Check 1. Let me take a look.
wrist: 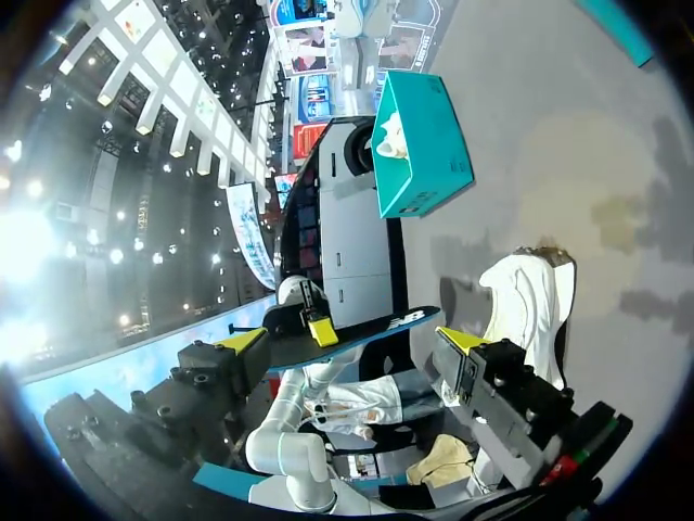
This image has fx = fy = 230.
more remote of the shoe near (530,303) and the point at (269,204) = The point at (269,204).
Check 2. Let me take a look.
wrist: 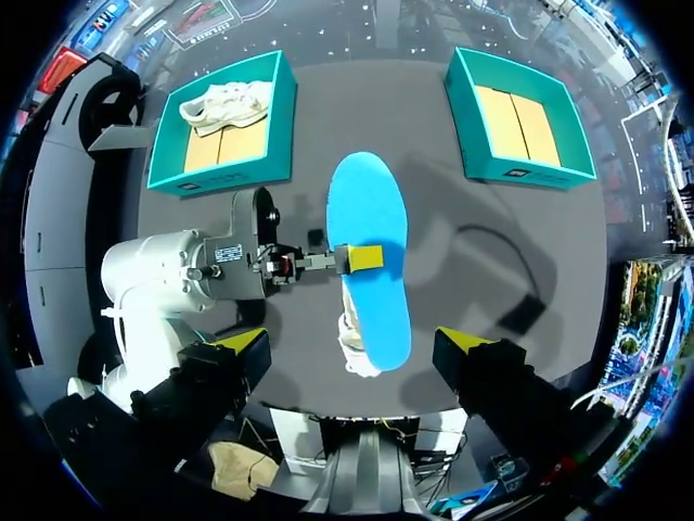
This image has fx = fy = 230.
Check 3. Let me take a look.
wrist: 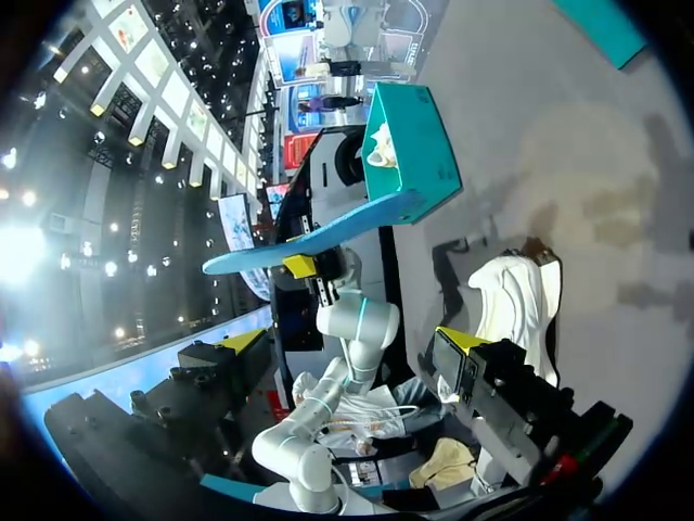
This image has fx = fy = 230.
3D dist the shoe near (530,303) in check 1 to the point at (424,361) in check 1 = 0.72 m.
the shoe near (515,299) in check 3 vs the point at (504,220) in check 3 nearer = The shoe near (515,299) in check 3.
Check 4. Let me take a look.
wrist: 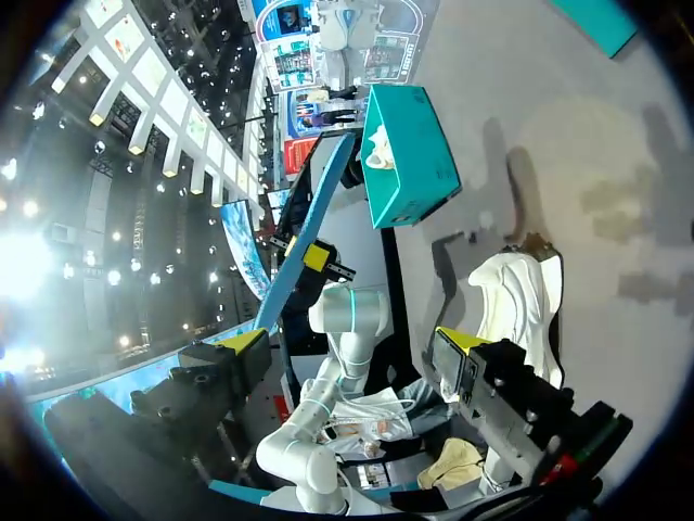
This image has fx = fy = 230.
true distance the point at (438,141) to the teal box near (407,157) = 0.10 m.
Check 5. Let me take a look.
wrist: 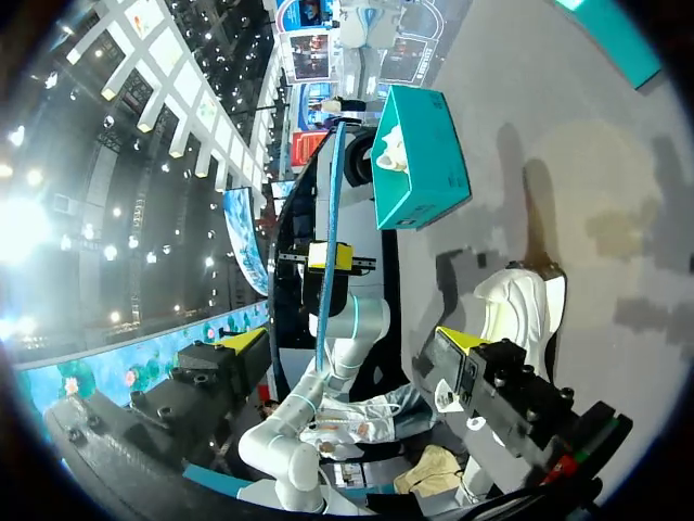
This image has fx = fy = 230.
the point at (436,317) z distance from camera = 0.63 m.
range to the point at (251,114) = 6.52 m.
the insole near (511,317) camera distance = 0.22 m.
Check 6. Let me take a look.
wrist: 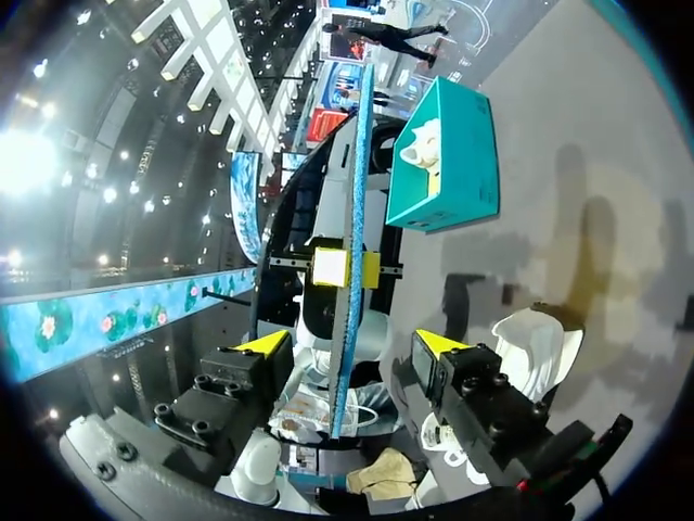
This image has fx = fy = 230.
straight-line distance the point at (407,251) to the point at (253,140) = 7.41 m.
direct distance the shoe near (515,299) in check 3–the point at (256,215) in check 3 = 7.33 m.
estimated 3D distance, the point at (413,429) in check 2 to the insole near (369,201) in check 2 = 0.99 m.
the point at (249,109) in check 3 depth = 6.50 m.
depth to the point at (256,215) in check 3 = 6.72 m.
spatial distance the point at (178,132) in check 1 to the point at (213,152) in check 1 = 1.55 m.
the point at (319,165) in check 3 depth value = 2.80 m.
